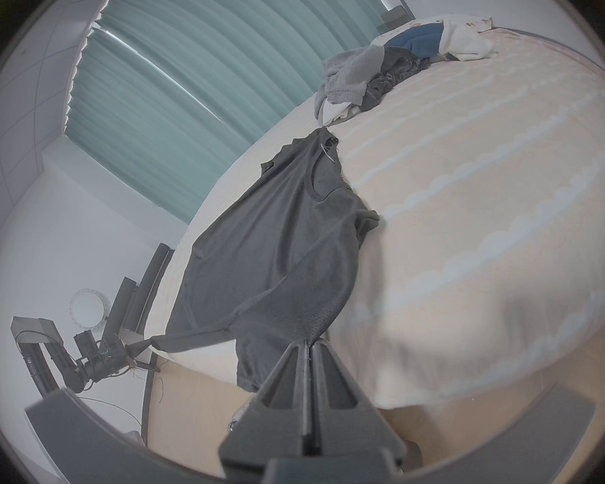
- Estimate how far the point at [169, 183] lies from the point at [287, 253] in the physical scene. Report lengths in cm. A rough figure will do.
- Around 253 cm.
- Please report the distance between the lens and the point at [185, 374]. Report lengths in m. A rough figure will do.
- Around 1.04 m.
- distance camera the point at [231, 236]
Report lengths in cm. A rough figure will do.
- Around 39 cm.
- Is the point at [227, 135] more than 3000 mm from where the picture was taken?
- No.
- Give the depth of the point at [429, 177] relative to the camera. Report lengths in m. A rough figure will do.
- Around 0.15 m.
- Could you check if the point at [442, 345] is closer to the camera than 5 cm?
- No.
